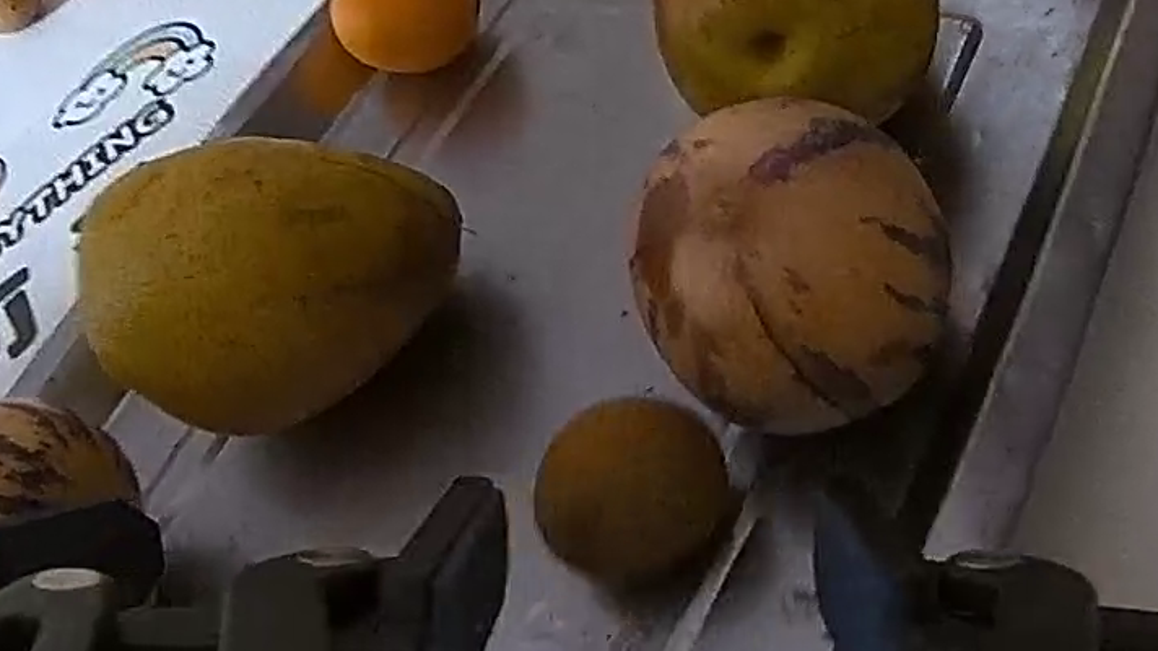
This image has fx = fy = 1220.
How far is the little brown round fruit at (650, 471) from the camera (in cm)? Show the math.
Real size: about 2.9 cm
Edges: (572, 569), (695, 415)
Size in the image = sqrt((695 - 572)^2 + (569 - 415)^2) = 197 px
Depth = focal length * real size / size in the image = 1220 * 2.9 / 197 = 18.0 cm
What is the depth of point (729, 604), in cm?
17.3
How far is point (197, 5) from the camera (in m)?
0.347
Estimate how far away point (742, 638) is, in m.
0.169
